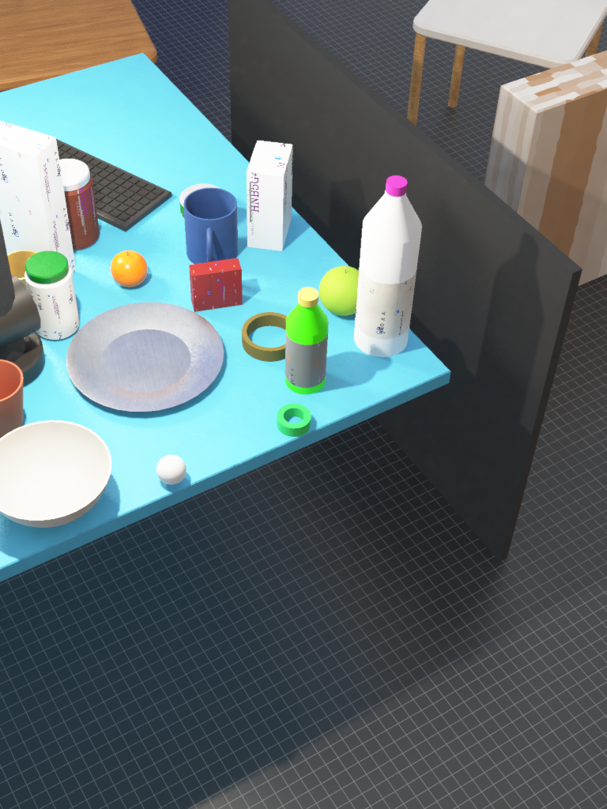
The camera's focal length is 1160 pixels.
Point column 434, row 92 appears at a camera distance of 363 cm.
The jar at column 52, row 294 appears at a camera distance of 180 cm.
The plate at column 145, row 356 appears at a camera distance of 185 cm.
